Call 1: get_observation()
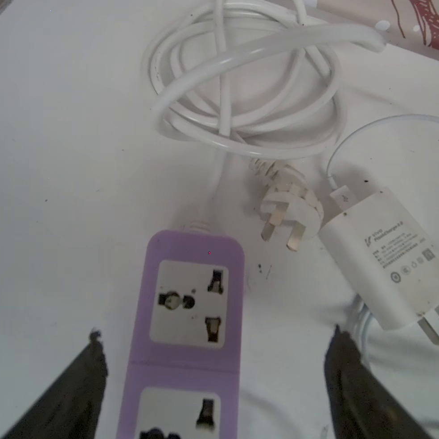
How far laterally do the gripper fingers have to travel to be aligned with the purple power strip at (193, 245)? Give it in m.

Left by 0.008 m.

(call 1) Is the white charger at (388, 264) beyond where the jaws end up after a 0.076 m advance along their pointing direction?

No.

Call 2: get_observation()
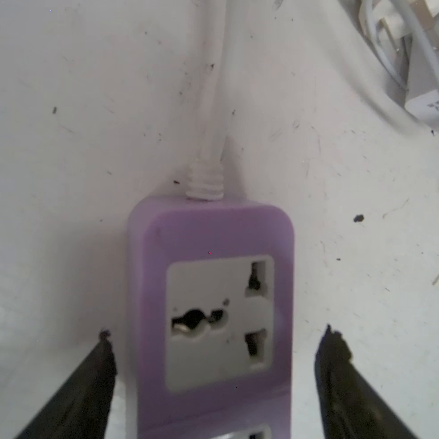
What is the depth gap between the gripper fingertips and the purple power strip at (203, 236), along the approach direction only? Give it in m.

0.013 m.

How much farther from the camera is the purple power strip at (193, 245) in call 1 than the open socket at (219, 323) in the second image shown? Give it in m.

0.054 m.

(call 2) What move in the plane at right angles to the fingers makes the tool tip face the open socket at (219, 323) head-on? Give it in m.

Right by 0.003 m and up by 0.008 m.

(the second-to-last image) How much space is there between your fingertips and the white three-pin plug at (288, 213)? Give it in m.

0.093 m.

